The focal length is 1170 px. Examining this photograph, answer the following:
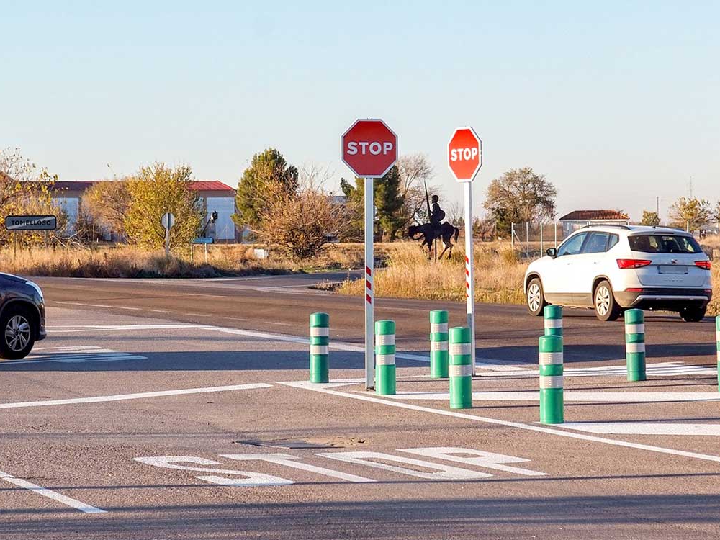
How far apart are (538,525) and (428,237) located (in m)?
35.6

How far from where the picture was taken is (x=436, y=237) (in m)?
41.8

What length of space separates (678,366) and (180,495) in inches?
343

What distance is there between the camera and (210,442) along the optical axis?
9076 mm

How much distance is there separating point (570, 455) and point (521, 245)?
4696cm

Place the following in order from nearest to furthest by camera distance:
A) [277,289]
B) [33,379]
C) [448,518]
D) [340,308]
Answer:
[448,518] < [33,379] < [340,308] < [277,289]

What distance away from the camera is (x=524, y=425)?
382 inches

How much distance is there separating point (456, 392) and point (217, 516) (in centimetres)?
453

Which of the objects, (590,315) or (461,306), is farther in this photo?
(461,306)

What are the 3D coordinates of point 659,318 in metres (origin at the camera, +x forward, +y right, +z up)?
(21.33, 5.47, -0.89)

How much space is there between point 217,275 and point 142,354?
3499 centimetres

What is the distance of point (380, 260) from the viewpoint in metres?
55.6

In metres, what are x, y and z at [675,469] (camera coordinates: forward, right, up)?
(7.77, 2.09, -1.33)

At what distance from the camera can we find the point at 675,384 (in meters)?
12.4

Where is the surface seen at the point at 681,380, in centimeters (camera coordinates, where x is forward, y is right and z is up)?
(1278, 351, -121)

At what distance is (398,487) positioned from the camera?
726 centimetres

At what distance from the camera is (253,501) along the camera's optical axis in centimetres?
684

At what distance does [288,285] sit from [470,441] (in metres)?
32.4

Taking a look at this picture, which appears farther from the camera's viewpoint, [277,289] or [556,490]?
[277,289]

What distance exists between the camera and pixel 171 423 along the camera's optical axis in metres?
10.0

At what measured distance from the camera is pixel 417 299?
102 feet

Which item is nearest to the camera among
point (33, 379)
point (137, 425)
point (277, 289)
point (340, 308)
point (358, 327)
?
point (137, 425)

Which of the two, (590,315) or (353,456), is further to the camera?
(590,315)
